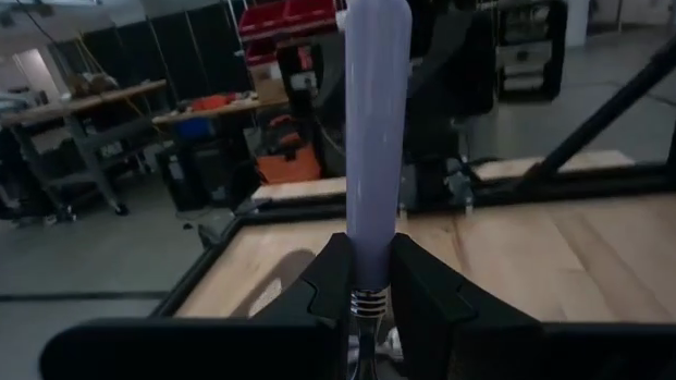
Pixel x=162, y=163 or the pale handle seen at x=365, y=279: which one is farther away from the camera?
pixel x=162, y=163
Pixel x=261, y=86 or pixel x=447, y=320: which one is farther away from the camera?
pixel x=261, y=86
Pixel x=115, y=131 or pixel x=658, y=253: which one is farther away from the camera?
pixel x=115, y=131
So how far away from us is pixel x=78, y=114 in this picture?
3.17m
how far away is pixel x=532, y=138 from the camera in this shot
2.95m
